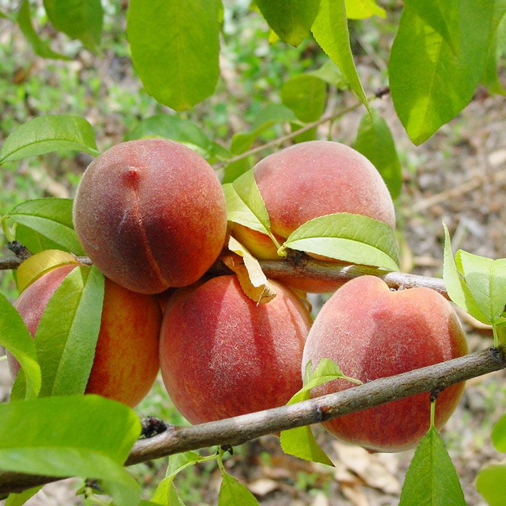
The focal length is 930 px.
> Based on this photo, what's the distance between the green leaf at (x=438, y=64) and the young light green leaf at (x=70, y=331)? (in cm) Number only.
17.3
> how far is the ripe peach at (x=386, y=351) from the yellowed leaf at (x=248, y=272) in real life
(in cm) Number only.
6.3
> depth from camera for the ripe peach at (x=386, y=351)
(in cm) Number only.
34.2
> please estimate depth for the yellowed leaf at (x=248, y=272)
(in cm) Number only.
36.6
> So how far away from us is the young light green leaf at (x=70, y=331) in this picture? (in cm) Number only.
35.8
> Tell me how far into the scene the spot at (x=224, y=369) sits, measured from the camera. (in cm) Number only.
36.1
